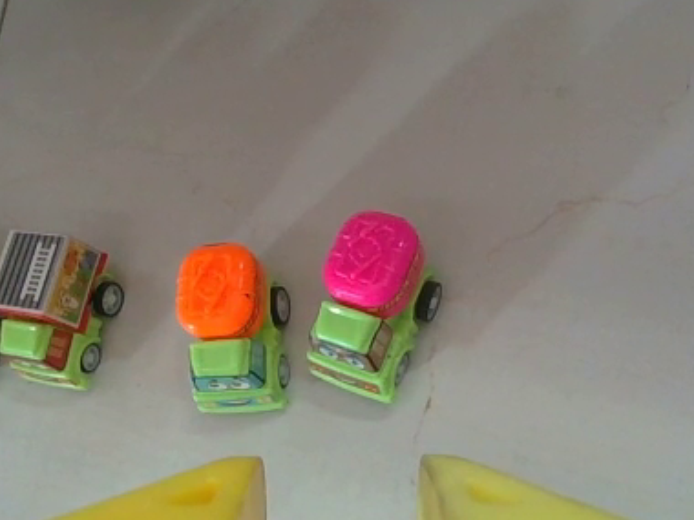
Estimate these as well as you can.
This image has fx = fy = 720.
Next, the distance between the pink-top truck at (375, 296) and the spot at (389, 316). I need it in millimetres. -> Best guess: 11 mm.
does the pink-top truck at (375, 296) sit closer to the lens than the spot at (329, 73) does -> Yes
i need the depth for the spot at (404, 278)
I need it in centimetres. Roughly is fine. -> I'd say 20 cm.
